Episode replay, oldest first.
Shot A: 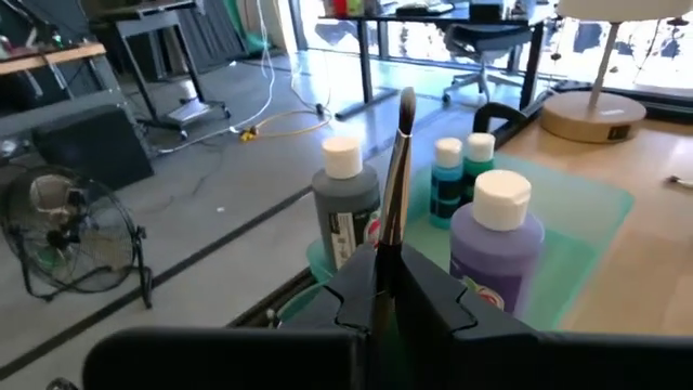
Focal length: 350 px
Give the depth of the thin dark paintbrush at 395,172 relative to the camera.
0.09 m

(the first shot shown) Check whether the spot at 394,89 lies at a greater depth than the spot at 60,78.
Yes

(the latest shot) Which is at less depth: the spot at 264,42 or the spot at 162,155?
The spot at 162,155

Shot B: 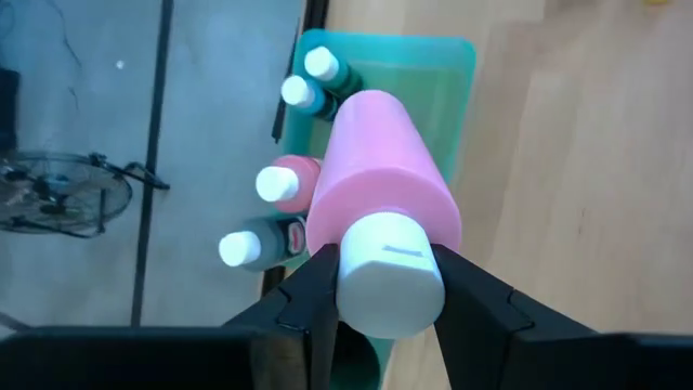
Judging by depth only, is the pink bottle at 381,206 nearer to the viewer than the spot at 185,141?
Yes

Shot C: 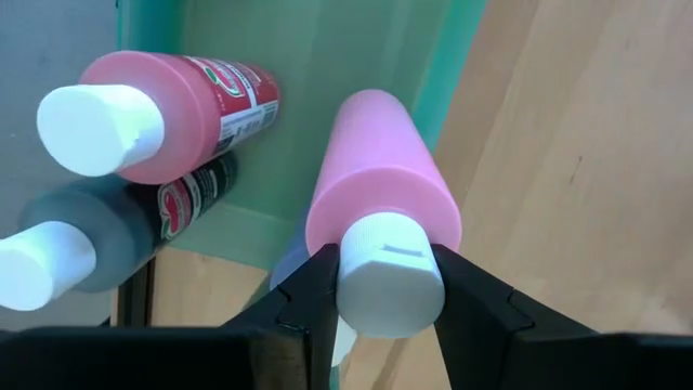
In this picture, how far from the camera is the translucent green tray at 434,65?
0.25 m

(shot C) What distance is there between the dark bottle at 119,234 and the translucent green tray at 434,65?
0.22 m

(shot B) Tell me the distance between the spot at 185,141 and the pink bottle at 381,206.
1.68 m

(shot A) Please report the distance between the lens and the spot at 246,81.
4.05 m

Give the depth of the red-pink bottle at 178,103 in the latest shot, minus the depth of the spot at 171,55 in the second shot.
-1.47 m

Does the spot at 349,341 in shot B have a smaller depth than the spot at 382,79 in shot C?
No

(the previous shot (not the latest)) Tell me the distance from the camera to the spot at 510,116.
0.36 m

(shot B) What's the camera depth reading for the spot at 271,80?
1.43 m

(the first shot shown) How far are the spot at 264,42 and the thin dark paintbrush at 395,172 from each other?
5.25 m

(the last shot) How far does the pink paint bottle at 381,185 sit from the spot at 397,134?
0.04 m

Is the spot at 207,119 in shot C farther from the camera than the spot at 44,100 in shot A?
No

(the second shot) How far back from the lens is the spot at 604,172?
0.33 m

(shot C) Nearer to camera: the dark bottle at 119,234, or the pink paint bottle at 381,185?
The pink paint bottle

